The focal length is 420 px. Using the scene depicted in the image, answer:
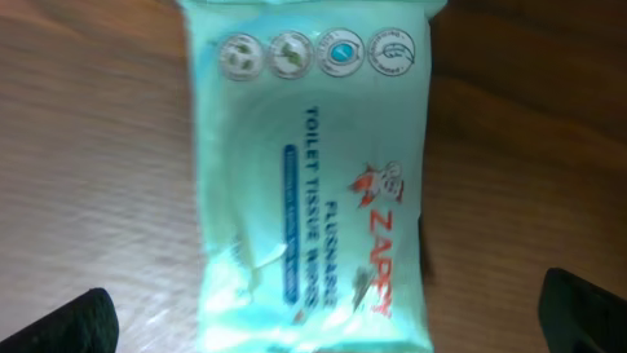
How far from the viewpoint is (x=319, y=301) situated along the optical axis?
4.99 inches

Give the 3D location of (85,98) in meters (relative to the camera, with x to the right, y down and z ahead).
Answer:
(-0.078, -0.027, 0.143)

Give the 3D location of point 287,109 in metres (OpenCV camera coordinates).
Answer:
(-0.008, -0.020, 0.124)

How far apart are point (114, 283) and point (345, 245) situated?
0.290ft

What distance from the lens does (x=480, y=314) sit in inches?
6.55

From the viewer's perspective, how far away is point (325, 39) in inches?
4.78

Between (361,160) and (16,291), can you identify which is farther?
(16,291)

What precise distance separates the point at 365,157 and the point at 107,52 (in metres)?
0.094

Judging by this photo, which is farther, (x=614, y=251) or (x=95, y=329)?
(x=614, y=251)

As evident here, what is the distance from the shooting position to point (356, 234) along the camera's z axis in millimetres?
123

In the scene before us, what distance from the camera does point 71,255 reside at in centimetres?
15.0

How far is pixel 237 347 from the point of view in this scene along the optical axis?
136mm

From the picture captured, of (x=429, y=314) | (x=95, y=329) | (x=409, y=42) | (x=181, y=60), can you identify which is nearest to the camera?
(x=95, y=329)

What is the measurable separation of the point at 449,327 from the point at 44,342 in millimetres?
141

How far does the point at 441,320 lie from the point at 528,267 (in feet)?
0.132

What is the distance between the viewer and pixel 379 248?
4.89 inches

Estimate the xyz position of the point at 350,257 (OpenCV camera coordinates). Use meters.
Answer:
(0.011, 0.024, 0.124)

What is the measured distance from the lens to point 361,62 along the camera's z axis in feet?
0.398

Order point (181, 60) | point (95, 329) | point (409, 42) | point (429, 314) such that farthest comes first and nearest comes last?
point (429, 314)
point (181, 60)
point (409, 42)
point (95, 329)

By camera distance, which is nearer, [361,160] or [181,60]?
[361,160]

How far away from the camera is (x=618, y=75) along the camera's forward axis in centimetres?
15.7

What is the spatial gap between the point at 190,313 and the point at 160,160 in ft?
0.188

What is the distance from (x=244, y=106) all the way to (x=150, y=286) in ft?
0.255
